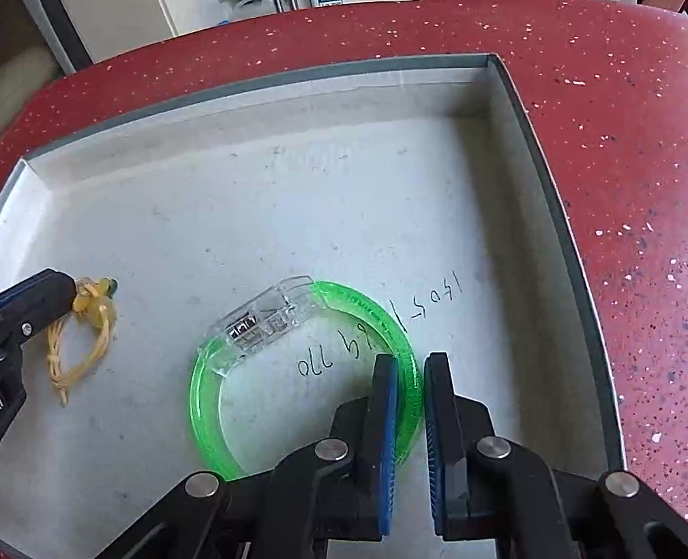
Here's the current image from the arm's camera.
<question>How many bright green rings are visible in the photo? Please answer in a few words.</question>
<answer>One green ring.</answer>
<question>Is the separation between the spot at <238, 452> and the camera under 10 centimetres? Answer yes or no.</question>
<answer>No</answer>
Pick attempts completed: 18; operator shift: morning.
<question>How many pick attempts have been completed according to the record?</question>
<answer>According to the record, 18 pick attempts have been completed.</answer>
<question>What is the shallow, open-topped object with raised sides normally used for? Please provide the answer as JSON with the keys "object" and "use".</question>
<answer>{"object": "shallow open box or tray", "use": "holding and containing small items"}</answer>
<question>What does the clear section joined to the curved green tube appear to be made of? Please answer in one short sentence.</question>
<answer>It appears to be made of transparent plastic.</answer>
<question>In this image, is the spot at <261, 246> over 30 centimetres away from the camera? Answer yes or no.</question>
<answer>No</answer>
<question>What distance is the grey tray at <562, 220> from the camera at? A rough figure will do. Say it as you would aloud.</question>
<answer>Eleven centimetres</answer>
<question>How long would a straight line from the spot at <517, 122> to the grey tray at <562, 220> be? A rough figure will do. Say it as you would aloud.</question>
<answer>Five centimetres</answer>
